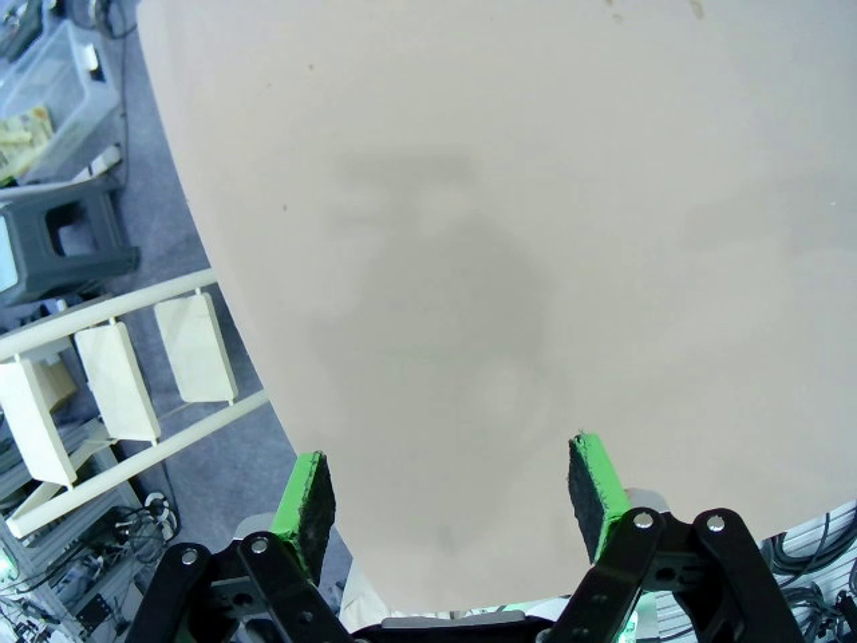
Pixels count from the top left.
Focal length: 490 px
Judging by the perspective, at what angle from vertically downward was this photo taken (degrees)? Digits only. 21
